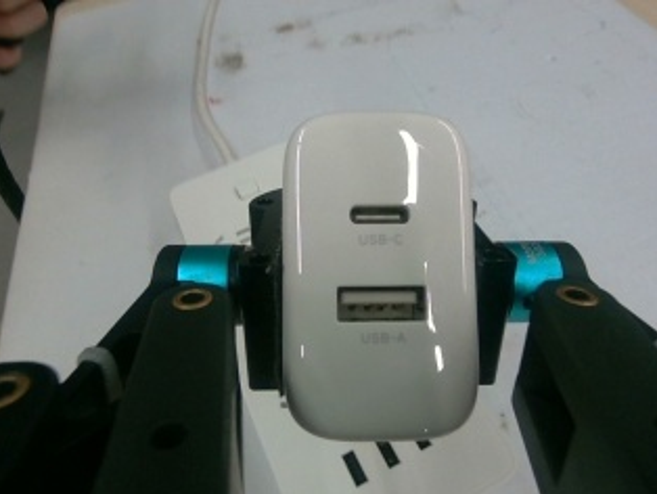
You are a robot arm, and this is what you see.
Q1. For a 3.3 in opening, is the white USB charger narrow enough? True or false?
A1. True.

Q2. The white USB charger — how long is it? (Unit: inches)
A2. 2.4

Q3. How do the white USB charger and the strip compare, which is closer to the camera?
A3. white USB charger

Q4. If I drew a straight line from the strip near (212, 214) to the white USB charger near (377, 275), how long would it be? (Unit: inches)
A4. 7.4

